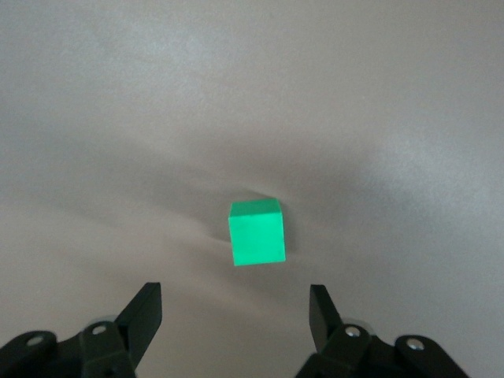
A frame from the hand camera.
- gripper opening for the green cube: 0.032 meters
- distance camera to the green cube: 0.183 meters
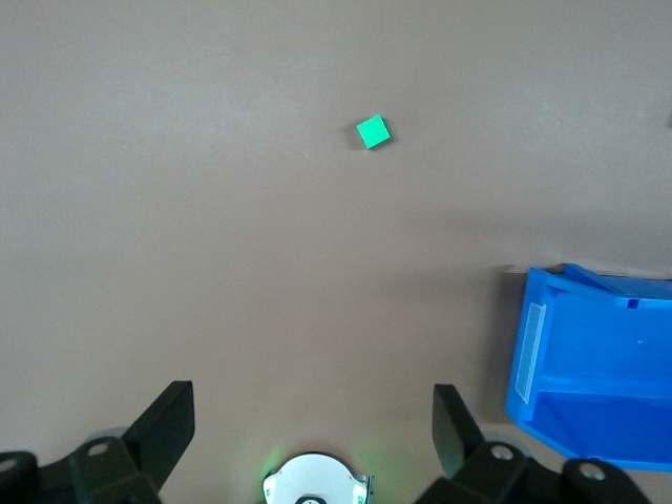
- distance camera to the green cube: 0.557 meters
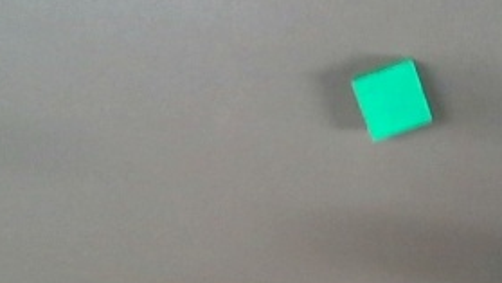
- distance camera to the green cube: 0.374 meters
